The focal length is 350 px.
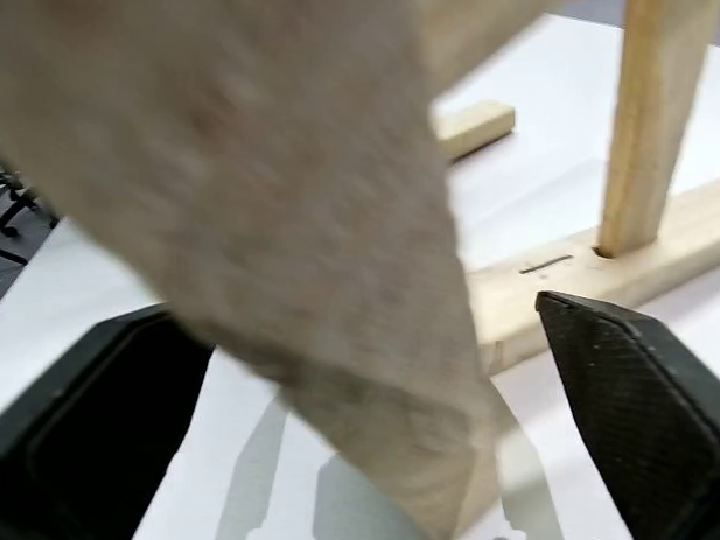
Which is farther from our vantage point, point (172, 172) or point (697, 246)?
point (697, 246)

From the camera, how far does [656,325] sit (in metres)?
0.06

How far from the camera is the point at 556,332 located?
88 mm

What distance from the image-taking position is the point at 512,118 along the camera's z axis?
0.30 metres

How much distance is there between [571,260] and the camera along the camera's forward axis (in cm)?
15.4

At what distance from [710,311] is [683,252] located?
0.088 ft

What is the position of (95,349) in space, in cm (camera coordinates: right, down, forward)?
(-4.5, 1.4, 6.2)

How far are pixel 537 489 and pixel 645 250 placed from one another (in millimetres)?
111

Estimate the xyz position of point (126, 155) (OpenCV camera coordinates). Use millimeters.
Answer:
(-34, -16, 53)

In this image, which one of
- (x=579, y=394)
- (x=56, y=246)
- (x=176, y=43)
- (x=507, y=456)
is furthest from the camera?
(x=56, y=246)

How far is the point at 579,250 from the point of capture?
0.518ft

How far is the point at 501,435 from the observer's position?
5.00 inches

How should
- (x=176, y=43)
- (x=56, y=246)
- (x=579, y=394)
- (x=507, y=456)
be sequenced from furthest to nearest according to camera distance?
(x=56, y=246)
(x=507, y=456)
(x=579, y=394)
(x=176, y=43)

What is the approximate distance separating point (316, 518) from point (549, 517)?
0.08 meters

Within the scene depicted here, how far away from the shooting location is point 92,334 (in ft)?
0.22

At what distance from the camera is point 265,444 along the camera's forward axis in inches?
5.84

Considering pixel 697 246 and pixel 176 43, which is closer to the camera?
pixel 176 43

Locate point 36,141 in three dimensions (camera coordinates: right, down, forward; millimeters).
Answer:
(-44, -17, 50)

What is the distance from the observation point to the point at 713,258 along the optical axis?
153 millimetres

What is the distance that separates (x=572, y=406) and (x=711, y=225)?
144mm

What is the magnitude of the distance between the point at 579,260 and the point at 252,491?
0.544 ft

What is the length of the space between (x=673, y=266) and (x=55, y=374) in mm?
202

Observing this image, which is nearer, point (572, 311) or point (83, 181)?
point (83, 181)
